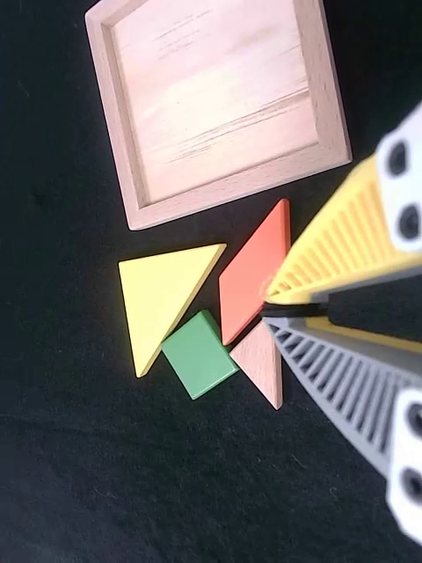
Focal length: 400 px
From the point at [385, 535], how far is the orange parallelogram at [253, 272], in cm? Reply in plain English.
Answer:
Around 12.6 centimetres, point to point.
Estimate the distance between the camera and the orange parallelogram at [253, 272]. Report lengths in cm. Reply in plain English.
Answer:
I'd estimate 18.2 centimetres.
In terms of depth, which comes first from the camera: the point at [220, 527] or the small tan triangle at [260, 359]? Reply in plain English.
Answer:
Pretty sure it's the small tan triangle at [260, 359].
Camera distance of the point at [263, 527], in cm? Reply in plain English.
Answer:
About 20.1 centimetres from the camera.
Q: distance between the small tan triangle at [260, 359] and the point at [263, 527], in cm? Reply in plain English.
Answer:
Around 8.8 centimetres.
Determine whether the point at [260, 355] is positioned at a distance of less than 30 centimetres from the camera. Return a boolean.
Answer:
true
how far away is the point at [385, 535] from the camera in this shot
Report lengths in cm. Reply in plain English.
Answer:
Maybe 16.9 centimetres.
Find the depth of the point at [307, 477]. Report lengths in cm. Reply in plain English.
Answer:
18.5 centimetres from the camera.
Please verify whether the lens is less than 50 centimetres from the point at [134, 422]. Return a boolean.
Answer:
true
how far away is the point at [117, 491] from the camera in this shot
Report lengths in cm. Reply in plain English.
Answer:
I'd say 25.7 centimetres.
